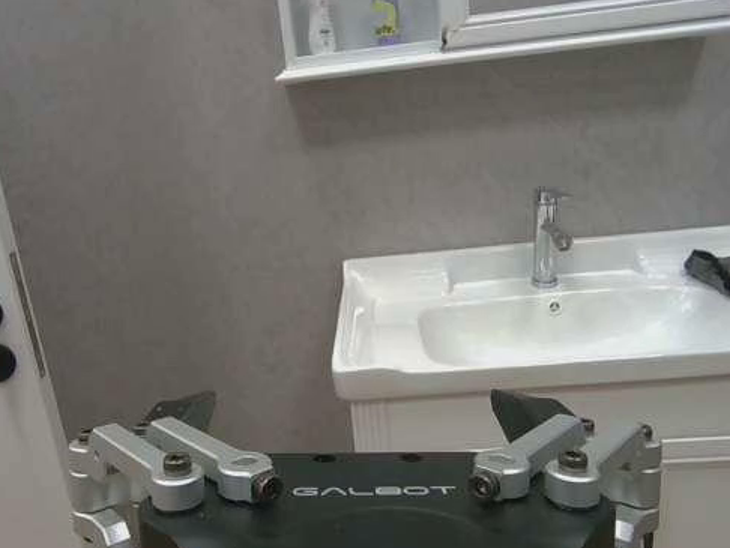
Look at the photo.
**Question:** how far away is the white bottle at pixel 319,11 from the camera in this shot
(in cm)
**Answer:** Roughly 103.3 cm.

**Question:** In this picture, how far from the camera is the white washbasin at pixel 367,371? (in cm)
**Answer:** Its depth is about 81.3 cm.

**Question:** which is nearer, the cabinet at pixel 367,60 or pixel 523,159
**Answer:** the cabinet at pixel 367,60

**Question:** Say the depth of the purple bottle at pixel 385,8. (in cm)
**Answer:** Somewhere near 102.0 cm.

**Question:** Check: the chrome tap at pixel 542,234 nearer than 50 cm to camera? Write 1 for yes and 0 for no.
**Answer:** 0

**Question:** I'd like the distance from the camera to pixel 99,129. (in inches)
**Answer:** Pixel 99,129 sits about 45.8 in away.

